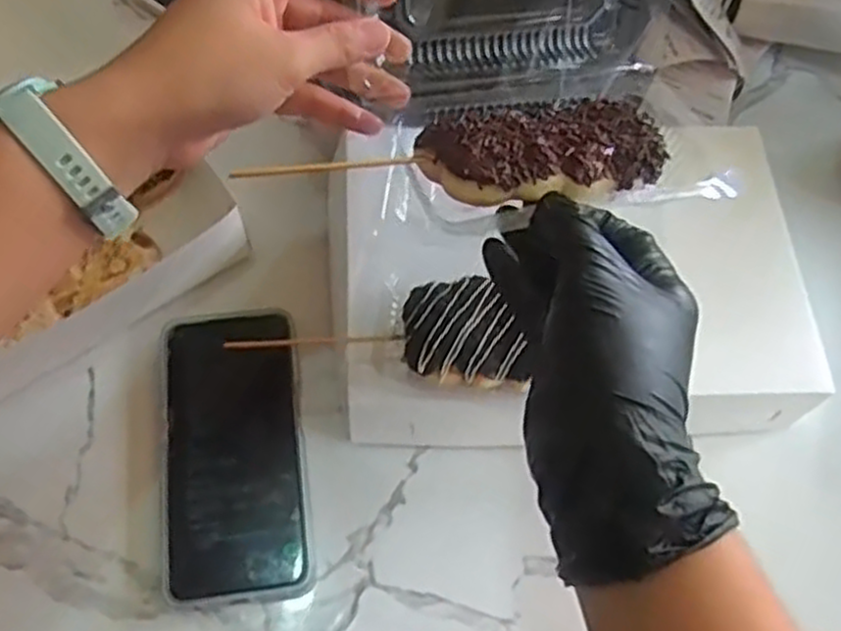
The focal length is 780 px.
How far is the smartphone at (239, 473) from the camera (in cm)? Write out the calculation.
Opposite edges: (223, 316), (241, 599)
True size across the line of sight ≈ 16.2 cm
Size in pixels = √((241 − 223)² + (599 − 316)²) = 284 px
Depth = focal length × true size / size in pixels = 780 × 16.2 / 284 = 44.5 cm
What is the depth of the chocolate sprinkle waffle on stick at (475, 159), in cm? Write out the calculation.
Opposite edges: (230, 173), (667, 161)
True size across the line of sight ≈ 19.0 cm
Size in pixels = √((667 − 230)² + (173 − 161)²) = 437 px
Depth = focal length × true size / size in pixels = 780 × 19.0 / 437 = 33.9 cm
